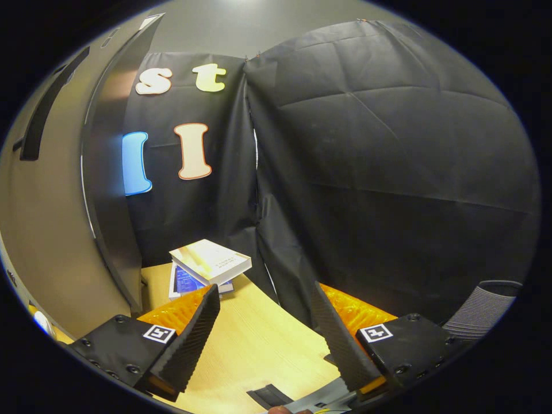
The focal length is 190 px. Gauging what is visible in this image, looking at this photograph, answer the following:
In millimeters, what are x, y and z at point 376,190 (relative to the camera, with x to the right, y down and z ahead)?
(308, -60, 497)

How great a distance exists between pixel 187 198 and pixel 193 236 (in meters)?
0.210

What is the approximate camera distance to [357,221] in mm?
572

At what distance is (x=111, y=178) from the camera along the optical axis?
0.311 metres

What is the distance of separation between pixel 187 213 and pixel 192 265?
34.9 cm

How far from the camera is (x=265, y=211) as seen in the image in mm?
952

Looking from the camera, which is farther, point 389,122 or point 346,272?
point 346,272

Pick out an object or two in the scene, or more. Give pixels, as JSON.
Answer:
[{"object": "ribbed grey bin", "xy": [481, 302]}, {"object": "table", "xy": [248, 350]}]

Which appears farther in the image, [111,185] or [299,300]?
[299,300]

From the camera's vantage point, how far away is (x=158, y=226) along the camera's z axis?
0.671 m

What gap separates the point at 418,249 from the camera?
0.422m

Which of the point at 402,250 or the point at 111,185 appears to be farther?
the point at 402,250

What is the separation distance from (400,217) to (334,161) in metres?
0.299

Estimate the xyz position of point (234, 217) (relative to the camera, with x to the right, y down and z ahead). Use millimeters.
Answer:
(-216, 63, 927)

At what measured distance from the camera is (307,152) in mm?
660

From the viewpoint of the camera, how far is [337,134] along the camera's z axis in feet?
1.784

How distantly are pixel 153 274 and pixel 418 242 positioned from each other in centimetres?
97.1

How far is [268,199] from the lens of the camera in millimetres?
948
